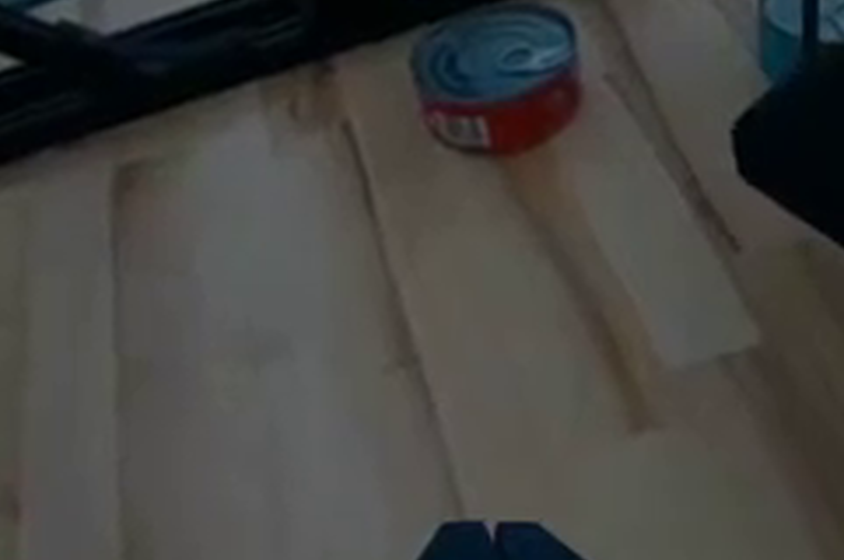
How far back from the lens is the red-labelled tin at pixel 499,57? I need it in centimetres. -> 58.4 centimetres
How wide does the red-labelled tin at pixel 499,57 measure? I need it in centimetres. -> 7.9 centimetres
